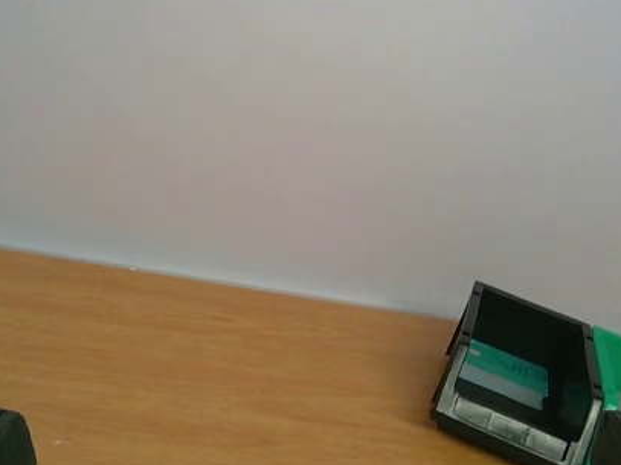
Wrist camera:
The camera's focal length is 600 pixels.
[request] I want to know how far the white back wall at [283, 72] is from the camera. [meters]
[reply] Approximately 0.584m
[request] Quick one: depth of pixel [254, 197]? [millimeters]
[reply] Approximately 637mm
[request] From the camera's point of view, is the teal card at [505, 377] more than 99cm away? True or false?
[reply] False
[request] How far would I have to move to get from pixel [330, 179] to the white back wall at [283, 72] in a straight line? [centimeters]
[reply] Approximately 12.3cm
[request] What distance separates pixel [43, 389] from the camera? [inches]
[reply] Approximately 17.1in
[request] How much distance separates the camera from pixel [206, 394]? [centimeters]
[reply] Approximately 47.5cm
